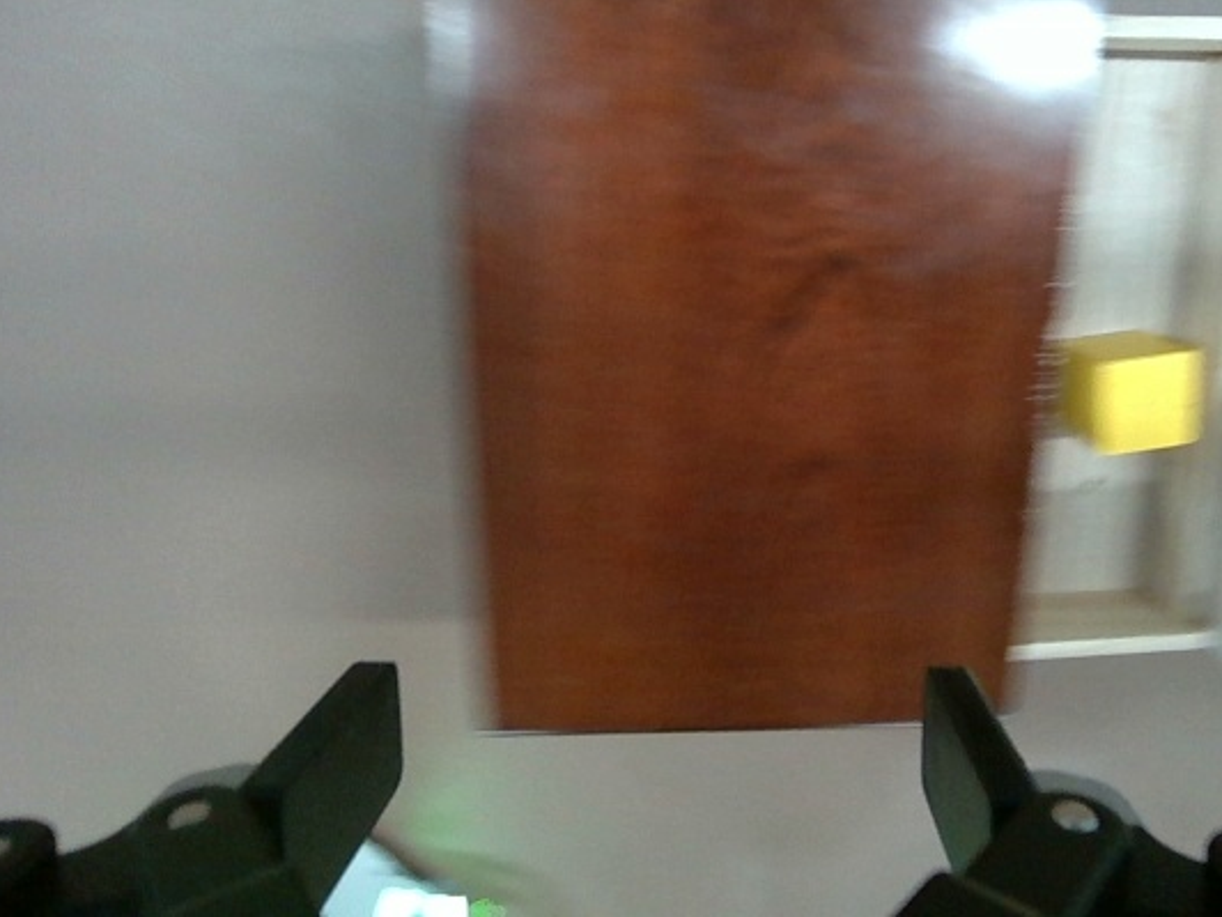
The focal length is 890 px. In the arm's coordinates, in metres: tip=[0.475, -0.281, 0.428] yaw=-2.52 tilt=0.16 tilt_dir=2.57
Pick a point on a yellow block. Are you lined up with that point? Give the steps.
Yellow block: at (1131, 382)
Where the gripper would land: (662, 399)
Offset right in the picture ≈ 0.231 m
Offset up in the picture ≈ -0.011 m
Picture right, in the arm's axes = (cos(yaw), sin(yaw)) = (cos(-2.52), sin(-2.52)) = (-0.813, -0.582)
Picture up, in the arm's axes = (-sin(yaw), cos(yaw)) = (0.582, -0.813)
Move = offset right * picture right + offset up * picture up = 0.231 * (-0.813, -0.582) + (-0.011) * (0.582, -0.813) = (-0.194, -0.125) m
New position = tip + move = (0.475, -0.281) + (-0.194, -0.125) = (0.281, -0.406) m
Distance to move = sqrt((-0.194)^2 + (-0.125)^2) = 0.231 m
Lined up (within 0.02 m)? 0.231 >= 0.02, so no
